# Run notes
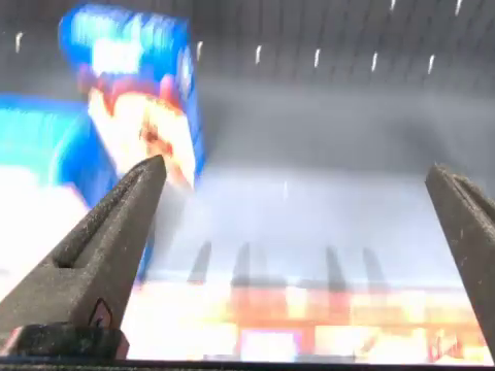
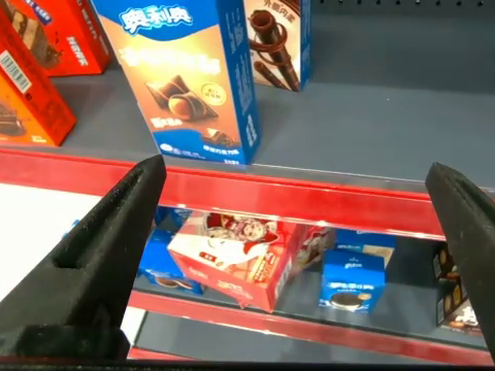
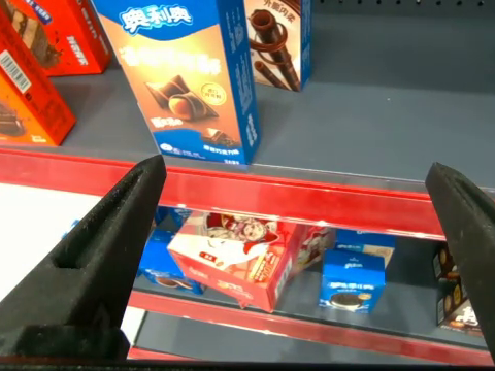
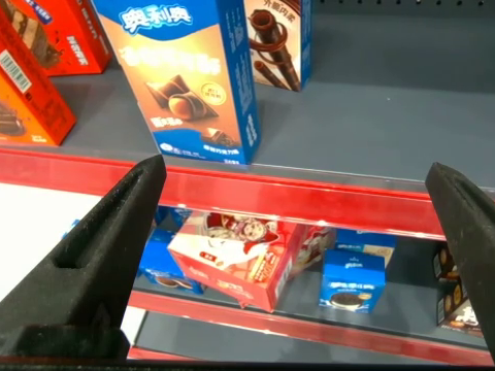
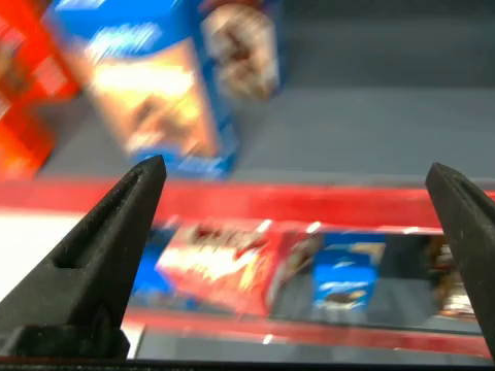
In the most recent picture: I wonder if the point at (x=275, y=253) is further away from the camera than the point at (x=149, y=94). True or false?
True.
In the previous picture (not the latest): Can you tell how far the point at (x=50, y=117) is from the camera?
It's about 31.8 centimeters away.
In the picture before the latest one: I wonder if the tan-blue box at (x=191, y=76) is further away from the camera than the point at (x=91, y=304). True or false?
True.
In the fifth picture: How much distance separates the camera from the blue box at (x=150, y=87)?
Estimated at 23.1 centimeters.
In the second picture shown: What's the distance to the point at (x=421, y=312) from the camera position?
Around 57.4 centimeters.
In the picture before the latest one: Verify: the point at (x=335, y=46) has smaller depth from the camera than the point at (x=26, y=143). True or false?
False.
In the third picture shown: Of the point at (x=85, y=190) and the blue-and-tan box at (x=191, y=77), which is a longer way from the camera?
The point at (x=85, y=190), I'd say.
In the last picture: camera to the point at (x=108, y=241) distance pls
It's 8.7 centimeters away.
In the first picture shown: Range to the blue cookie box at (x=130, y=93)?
I'd say 25.3 centimeters.
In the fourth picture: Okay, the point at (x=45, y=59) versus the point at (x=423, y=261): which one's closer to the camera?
The point at (x=45, y=59).
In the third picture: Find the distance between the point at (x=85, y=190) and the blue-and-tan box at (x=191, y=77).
My estimate is 17.9 centimeters.
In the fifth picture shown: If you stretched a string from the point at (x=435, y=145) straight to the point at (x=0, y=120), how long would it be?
I'd say 37.3 centimeters.
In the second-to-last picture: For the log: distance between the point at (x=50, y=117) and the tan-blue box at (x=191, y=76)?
The distance is about 17.0 centimeters.
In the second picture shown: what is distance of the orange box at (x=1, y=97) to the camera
29.0 centimeters, roughly.
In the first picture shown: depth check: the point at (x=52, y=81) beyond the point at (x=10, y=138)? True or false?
True.
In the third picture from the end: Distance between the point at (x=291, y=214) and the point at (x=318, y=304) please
It comes to 37.0 centimeters.
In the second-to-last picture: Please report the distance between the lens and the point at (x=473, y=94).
Roughly 31.8 centimeters.
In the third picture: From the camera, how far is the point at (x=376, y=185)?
The point at (x=376, y=185) sits about 26.7 centimeters away.
